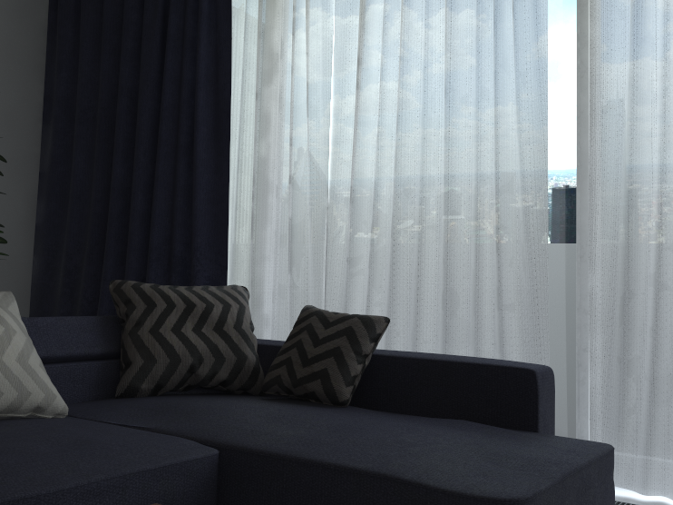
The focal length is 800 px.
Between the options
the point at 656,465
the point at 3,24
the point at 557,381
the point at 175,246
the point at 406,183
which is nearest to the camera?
the point at 656,465

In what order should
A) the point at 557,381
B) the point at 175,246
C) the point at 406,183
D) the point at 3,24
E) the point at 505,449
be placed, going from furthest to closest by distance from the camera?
1. the point at 3,24
2. the point at 175,246
3. the point at 406,183
4. the point at 557,381
5. the point at 505,449

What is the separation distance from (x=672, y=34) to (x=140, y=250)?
2.96m

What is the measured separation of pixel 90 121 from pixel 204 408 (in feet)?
9.22

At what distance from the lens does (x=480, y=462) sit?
7.03 feet

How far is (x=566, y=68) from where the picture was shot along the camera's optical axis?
342 cm

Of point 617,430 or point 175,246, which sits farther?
point 175,246

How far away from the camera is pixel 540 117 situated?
3.35 metres

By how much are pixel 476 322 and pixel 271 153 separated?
1446 mm

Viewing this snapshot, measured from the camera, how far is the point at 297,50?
4056mm

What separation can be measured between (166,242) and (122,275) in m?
0.41

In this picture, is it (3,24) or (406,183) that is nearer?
(406,183)

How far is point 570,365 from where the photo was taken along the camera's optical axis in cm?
336

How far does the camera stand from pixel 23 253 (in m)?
5.03

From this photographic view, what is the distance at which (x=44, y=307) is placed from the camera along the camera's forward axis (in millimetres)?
5010

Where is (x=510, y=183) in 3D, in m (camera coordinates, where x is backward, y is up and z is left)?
(-3.43, 0.29, -0.75)

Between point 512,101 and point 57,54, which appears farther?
point 57,54

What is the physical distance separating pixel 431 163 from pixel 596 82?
815 millimetres

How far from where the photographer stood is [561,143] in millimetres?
3412

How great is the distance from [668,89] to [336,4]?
5.59ft

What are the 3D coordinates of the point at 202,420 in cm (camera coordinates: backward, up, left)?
(-249, -51, 41)

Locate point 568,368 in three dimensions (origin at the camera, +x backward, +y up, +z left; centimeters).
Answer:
(-336, -48, -96)

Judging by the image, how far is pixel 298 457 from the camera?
2147 mm
